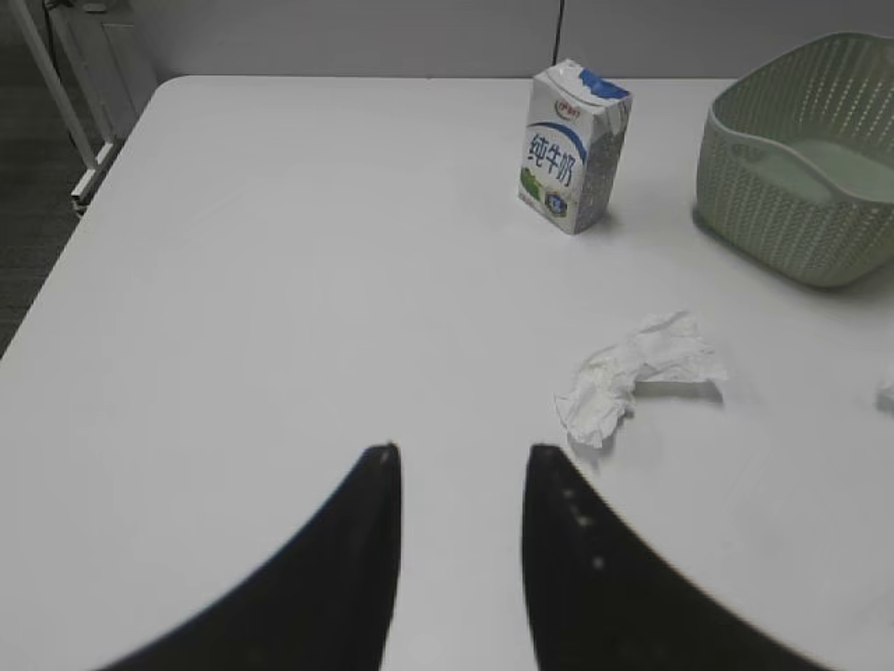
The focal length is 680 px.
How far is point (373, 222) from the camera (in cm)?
54.5
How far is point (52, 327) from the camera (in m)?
0.471
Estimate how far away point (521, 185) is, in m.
0.555
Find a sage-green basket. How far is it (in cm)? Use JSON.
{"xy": [796, 164], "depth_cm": 43.5}
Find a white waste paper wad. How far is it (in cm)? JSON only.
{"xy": [665, 350], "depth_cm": 43.2}
